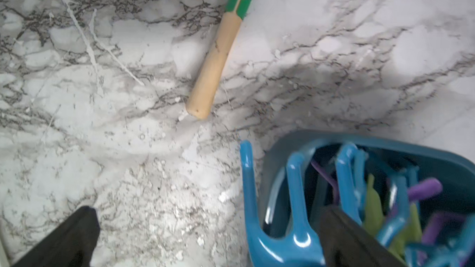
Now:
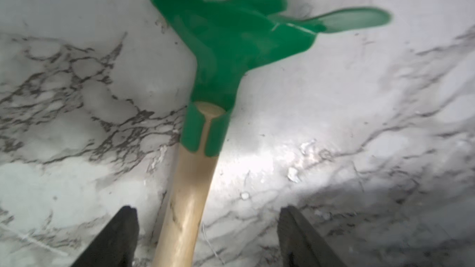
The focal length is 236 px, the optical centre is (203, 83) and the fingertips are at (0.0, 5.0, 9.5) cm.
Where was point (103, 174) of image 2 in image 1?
[177, 35]
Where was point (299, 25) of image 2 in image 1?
out of view
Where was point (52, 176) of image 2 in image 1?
[150, 31]
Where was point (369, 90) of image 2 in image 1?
[319, 11]
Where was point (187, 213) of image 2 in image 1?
[224, 43]
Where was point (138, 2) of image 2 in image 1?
out of view
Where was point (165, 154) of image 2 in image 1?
[211, 28]
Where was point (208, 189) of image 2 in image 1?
[233, 41]
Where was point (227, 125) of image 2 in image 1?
[247, 6]
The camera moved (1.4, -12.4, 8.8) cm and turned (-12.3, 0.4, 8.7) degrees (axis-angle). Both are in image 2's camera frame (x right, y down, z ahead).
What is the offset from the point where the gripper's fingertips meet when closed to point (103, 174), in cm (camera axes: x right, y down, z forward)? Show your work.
Match in image 1: (177, 35)
Lens distortion: small
Corrected for the turn = (177, 35) rotated by (12.3, -0.4, -8.7) degrees = (162, -16)
Disparity in y = -16 - 174 = -190 px
Pixels from centre = -16 - 83 = -99 px
Depth = (focal length · move down - pixels from centre · move ahead) / disparity = (236 · (-12.4) - (-99) · 8.8) / (-190) = (-2926.4 - (-871.2)) / (-190) = -2055.2 / (-190) = 10.8 cm
Right of the camera ≈ -4.6 cm
Down from the camera ≈ 3.9 cm
Offset = (right, down, depth) - fingertips = (-4.6, 3.9, 10.8) - (0.0, 5.0, 9.5) = (-4.6, -1.1, 1.3) cm
Between the fingers? no
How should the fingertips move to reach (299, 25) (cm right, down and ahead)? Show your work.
Match in image 1: out of view, so can't triangulate
Estimated depth ≈ 9.8 cm
Right of the camera ≈ 4.0 cm
Down from the camera ≈ -2.2 cm
Offset = (right, down, depth) - fingertips = (4.0, -2.2, 9.8) - (0.0, 5.0, 9.5) = (4.0, -7.2, 0.3) cm
Between the fingers? no
